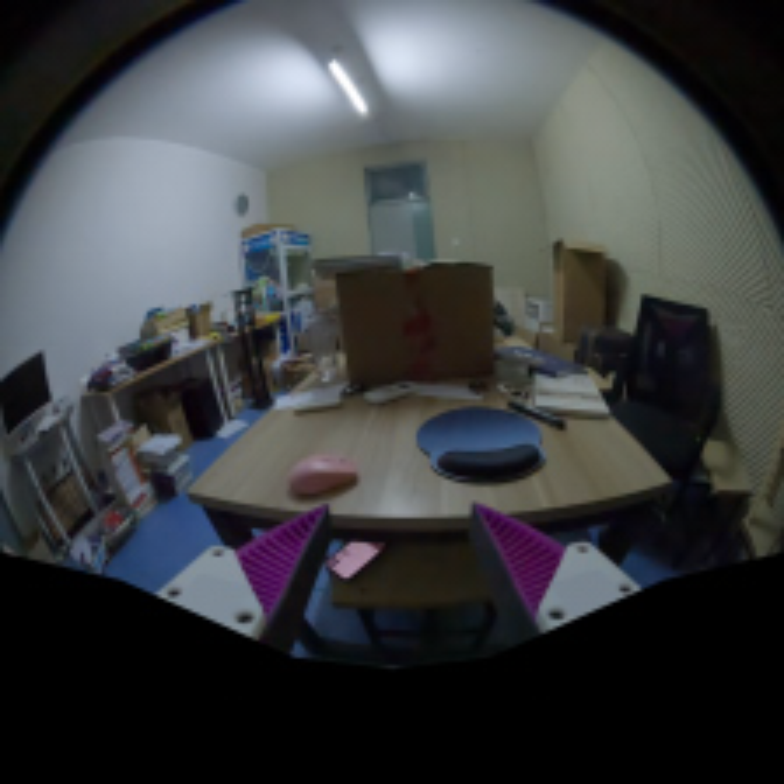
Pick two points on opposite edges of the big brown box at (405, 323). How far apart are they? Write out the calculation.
Physical size ≈ 41.7 cm
Endpoints: (339, 328), (493, 318)
Size in pixels = sqrt((493 - 339)^2 + (328 - 318)^2) = 154 px
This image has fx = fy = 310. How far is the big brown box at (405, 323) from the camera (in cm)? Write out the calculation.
Distance from the camera = focal length * physical size / size in pixels = 310 * 41.7 / 154 = 83.9 cm
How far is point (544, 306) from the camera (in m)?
3.212
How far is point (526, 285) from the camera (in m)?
3.645
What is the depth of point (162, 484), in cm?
144.2
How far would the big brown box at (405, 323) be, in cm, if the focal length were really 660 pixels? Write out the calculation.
Distance from the camera = focal length * physical size / size in pixels = 660 * 41.7 / 154 = 178.7 cm
